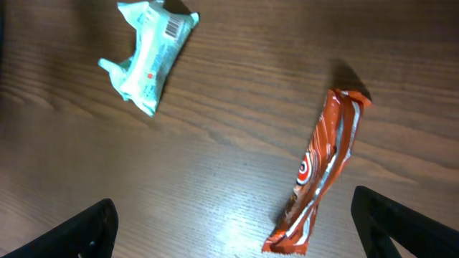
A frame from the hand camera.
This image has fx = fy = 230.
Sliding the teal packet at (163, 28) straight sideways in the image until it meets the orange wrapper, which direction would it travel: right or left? right
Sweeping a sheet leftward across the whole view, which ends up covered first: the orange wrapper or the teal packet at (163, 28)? the orange wrapper
